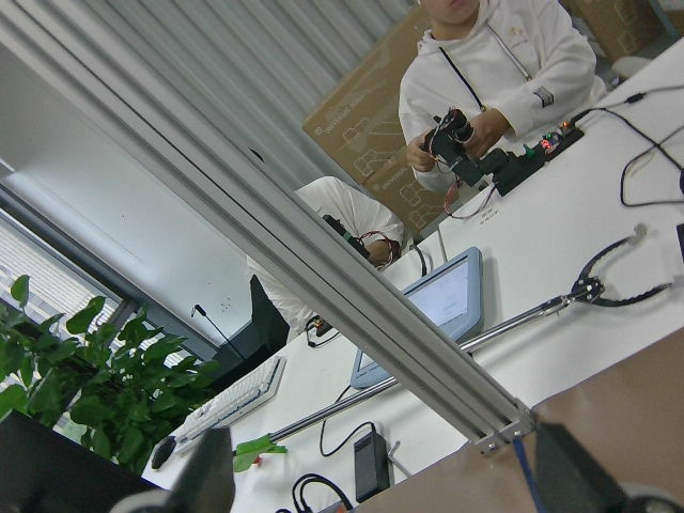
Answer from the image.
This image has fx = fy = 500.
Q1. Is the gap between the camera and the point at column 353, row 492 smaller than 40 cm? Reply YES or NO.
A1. NO

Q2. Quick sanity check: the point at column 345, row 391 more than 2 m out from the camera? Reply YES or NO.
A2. NO

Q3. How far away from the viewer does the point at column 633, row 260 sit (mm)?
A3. 667 mm

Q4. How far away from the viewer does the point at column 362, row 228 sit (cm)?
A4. 142.8 cm

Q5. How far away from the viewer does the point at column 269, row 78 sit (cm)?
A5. 313.3 cm

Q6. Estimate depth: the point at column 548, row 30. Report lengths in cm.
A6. 130.7 cm

